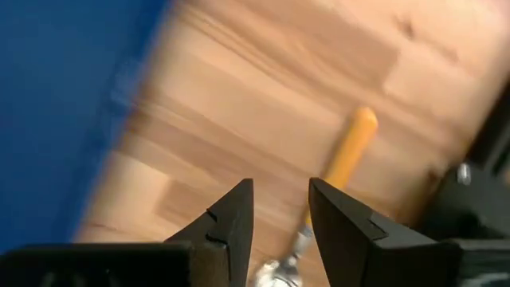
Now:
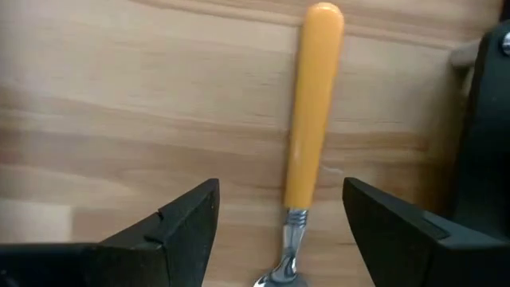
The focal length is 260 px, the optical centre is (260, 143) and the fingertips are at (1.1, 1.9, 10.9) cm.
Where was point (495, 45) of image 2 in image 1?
[452, 172]
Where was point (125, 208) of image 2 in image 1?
[205, 190]
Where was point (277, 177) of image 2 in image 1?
[301, 201]
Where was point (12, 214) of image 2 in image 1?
[130, 167]
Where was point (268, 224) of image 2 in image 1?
[287, 229]
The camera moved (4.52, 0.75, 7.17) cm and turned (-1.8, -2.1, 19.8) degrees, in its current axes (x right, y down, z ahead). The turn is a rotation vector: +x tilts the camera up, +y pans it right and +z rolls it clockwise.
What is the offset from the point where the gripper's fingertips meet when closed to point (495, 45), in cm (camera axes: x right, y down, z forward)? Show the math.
Same point in image 1: (452, 172)
Lens distortion: small
Corrected for the turn = (452, 172) rotated by (1.8, 2.1, -19.8) degrees = (464, 94)
Parallax in y = 94 - 45 = 49 px
Pixels from centre = 94 - 143 = -49 px
Depth = (focal length * move down - pixels from centre * move ahead) / parallax = (260 * 0.75 - (-49) * 7.17) / 49 = (195 - (-351.33)) / 49 = 546.33 / 49 = 11.1 cm
Right of the camera = (x - centre x) * depth / focal length = (495 - 260) * 11.1 / 260 = 10.0 cm
Down from the camera = (y - centre y) * depth / focal length = (45 - 143) * 11.1 / 260 = -4.2 cm
From the fingertips = (right, down, depth) - fingertips = (10.0, -4.2, 11.1) - (1.1, 1.9, 10.9) = (8.9, -6.1, 0.2) cm
Between the fingers? no
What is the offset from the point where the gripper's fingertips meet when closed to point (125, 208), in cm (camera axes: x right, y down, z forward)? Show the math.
Same point in image 1: (205, 190)
Lens distortion: small
Corrected for the turn = (205, 190) rotated by (1.8, 2.1, -19.8) degrees = (232, 196)
Parallax in x = 232 - 125 = 107 px
Pixels from centre = 232 - 260 = -28 px
Depth = (focal length * move right - pixels from centre * move ahead) / parallax = (260 * 4.52 - (-28) * 7.17) / 107 = (1175.2 - (-200.76)) / 107 = 1375.96 / 107 = 12.9 cm
Right of the camera = (x - centre x) * depth / focal length = (125 - 260) * 12.9 / 260 = -6.7 cm
Down from the camera = (y - centre y) * depth / focal length = (208 - 143) * 12.9 / 260 = 3.2 cm
From the fingertips = (right, down, depth) - fingertips = (-6.7, 3.2, 12.9) - (1.1, 1.9, 10.9) = (-7.8, 1.3, 2.0) cm
Between the fingers? no
